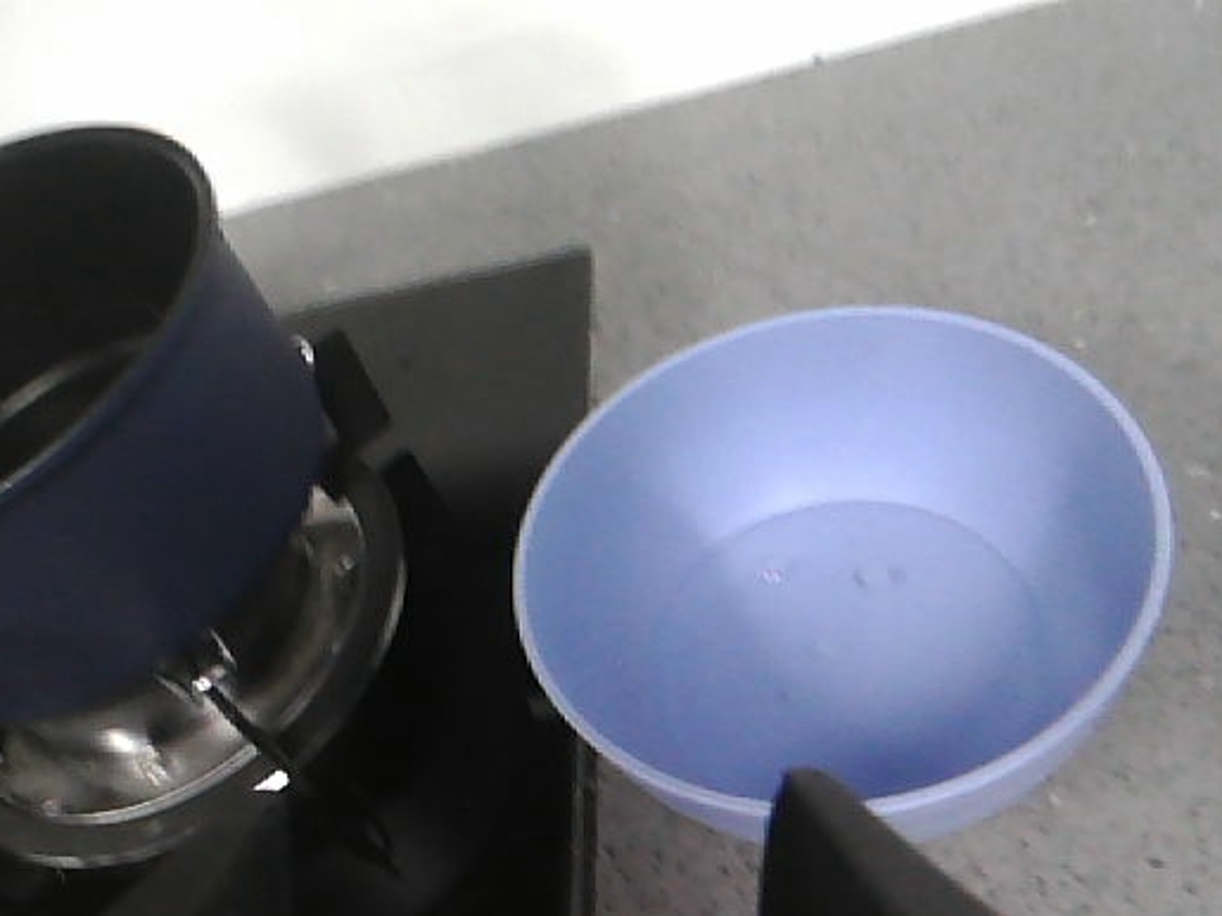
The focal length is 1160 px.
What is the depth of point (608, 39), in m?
0.519
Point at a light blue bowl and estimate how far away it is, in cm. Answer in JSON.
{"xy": [862, 544], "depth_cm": 33.7}
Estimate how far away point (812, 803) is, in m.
0.105
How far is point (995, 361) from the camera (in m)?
0.297
